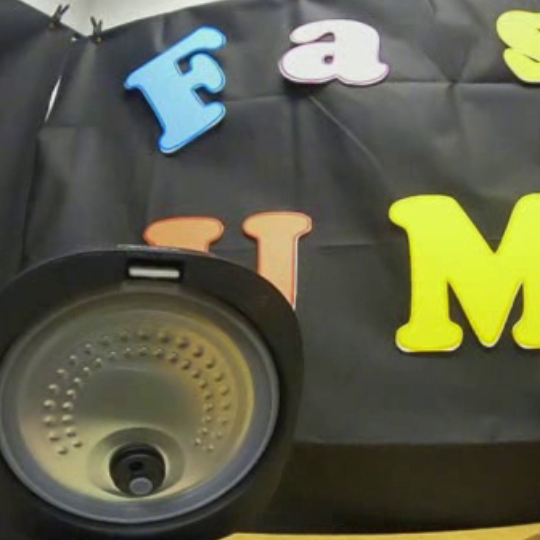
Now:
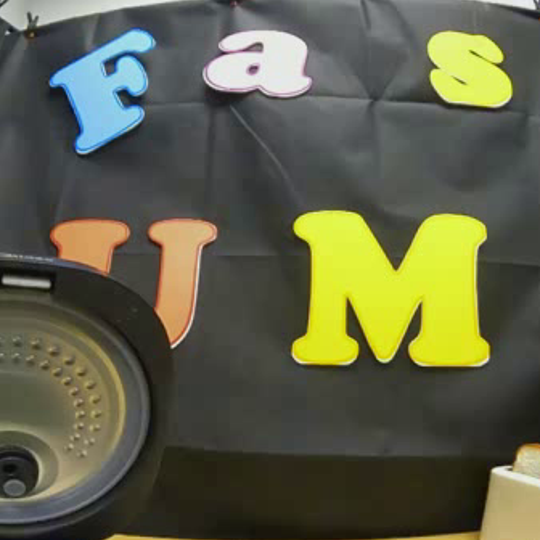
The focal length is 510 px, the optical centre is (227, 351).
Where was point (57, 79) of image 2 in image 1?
[131, 81]
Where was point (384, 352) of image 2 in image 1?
[489, 336]
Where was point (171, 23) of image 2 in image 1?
[237, 18]
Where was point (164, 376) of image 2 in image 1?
[294, 365]
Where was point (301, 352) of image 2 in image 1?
[405, 340]
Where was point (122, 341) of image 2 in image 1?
[253, 330]
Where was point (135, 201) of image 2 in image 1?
[226, 197]
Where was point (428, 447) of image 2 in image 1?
[537, 431]
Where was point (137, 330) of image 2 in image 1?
[267, 318]
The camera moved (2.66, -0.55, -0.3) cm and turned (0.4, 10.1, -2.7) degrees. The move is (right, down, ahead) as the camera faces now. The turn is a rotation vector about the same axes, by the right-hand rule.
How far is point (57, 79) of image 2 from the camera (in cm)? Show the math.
Same point in image 1: (131, 81)
Lens distortion: too large to triangulate
Estimated depth ≈ 96.1 cm
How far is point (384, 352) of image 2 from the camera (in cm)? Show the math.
Same point in image 1: (489, 336)
Lens distortion: too large to triangulate
Estimated depth ≈ 79.1 cm
